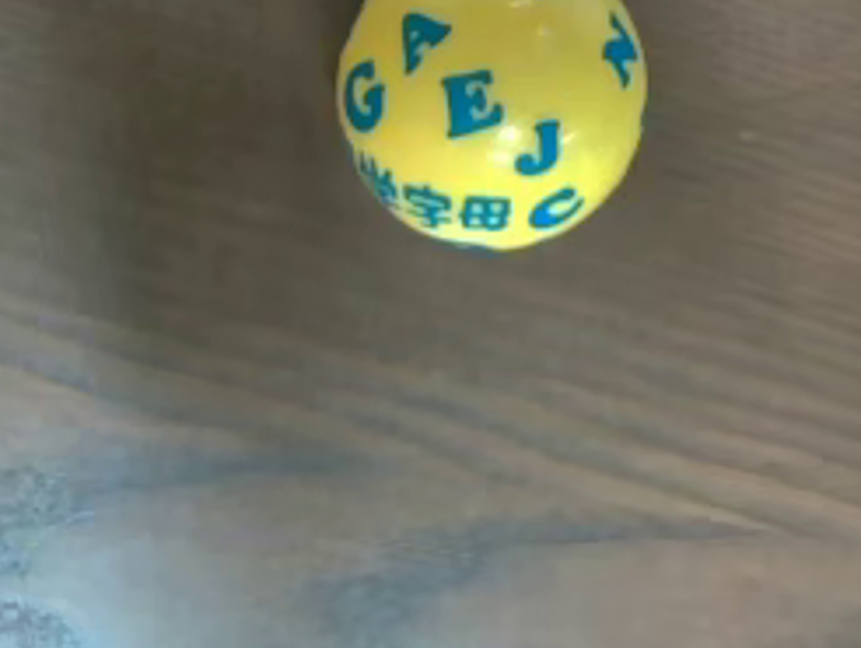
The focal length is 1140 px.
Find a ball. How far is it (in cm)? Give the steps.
Position in the image: (491, 61)
Edges: (358, 23), (631, 159)
Span in the image = sqrt((631 - 358)**2 + (159 - 23)**2) = 305 px
Actual span ~ 6.1 cm
Distance = focal length * actual span / span in the image = 1140 * 6.1 / 305 = 22.8 cm
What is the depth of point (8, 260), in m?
0.25
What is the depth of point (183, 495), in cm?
25.5
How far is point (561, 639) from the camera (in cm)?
27.4
